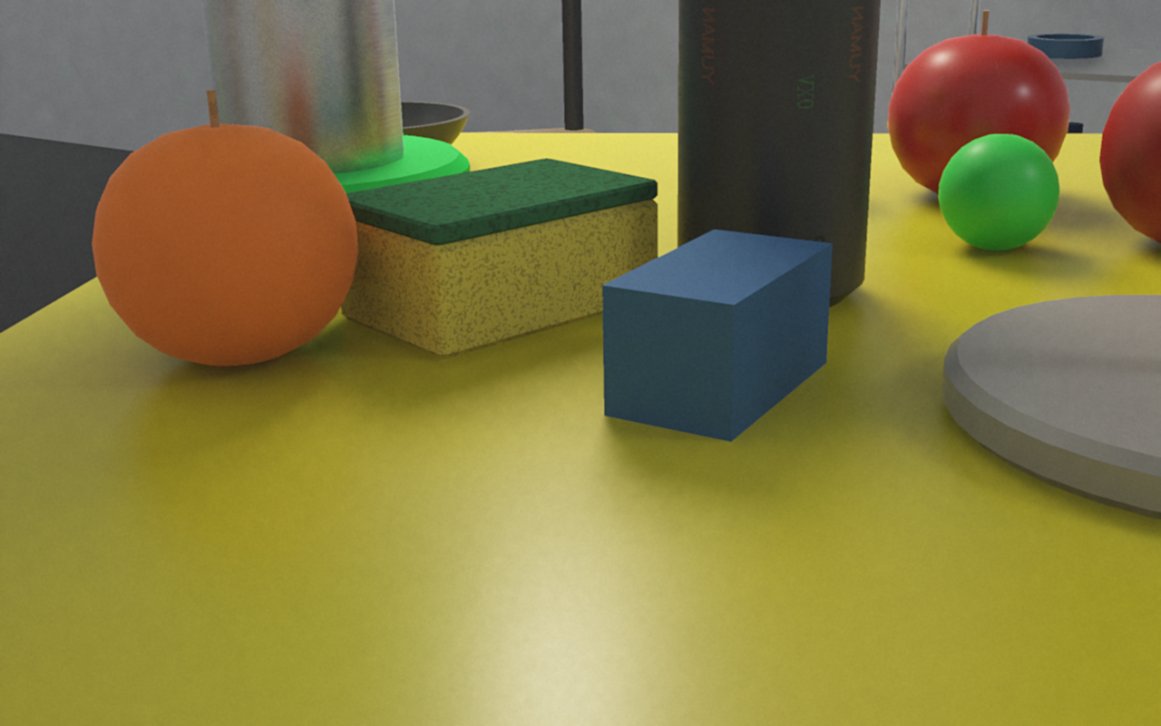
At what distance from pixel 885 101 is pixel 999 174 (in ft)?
8.259

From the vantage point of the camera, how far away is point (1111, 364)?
32.3 centimetres

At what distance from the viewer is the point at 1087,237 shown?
0.498 m

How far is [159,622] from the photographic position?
24.1cm

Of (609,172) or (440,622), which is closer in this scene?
(440,622)

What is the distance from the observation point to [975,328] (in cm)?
35.2

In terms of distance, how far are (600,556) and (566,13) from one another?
1.637 m

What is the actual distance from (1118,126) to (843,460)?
0.762 feet

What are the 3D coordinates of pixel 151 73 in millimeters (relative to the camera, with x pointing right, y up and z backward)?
(-1409, 953, -4222)

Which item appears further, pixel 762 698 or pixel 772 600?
pixel 772 600

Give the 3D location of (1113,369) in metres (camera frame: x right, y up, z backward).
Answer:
(0.132, -0.002, -0.319)

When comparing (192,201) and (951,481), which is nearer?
(951,481)

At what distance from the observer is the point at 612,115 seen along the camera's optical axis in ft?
10.741

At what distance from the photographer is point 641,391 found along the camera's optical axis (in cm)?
32.6

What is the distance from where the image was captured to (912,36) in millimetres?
2788

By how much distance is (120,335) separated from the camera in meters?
0.405

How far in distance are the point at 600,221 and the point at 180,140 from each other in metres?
0.128

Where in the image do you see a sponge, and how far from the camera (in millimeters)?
[496,251], 379 millimeters
